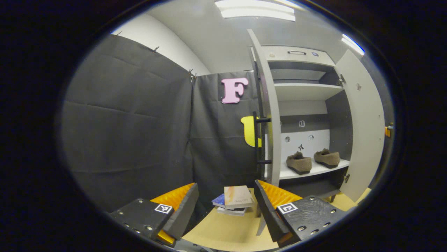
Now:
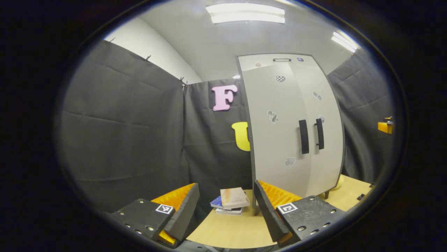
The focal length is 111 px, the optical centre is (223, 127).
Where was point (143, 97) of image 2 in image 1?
[149, 87]
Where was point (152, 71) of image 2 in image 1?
[160, 62]
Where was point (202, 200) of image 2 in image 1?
[204, 198]
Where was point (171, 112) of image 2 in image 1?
[179, 104]
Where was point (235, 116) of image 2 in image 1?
[245, 110]
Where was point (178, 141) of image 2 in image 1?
[184, 134]
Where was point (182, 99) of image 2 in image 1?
[190, 90]
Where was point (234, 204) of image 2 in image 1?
[238, 204]
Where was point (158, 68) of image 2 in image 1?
[167, 59]
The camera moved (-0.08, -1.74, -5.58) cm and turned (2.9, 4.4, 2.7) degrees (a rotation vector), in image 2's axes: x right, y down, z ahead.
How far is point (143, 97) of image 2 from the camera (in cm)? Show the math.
Same point in image 1: (149, 87)
Lens distortion: too large to triangulate
Depth ≈ 73.5 cm
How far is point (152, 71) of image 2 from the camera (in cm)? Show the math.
Same point in image 1: (160, 62)
Lens distortion: too large to triangulate
Depth ≈ 83.0 cm
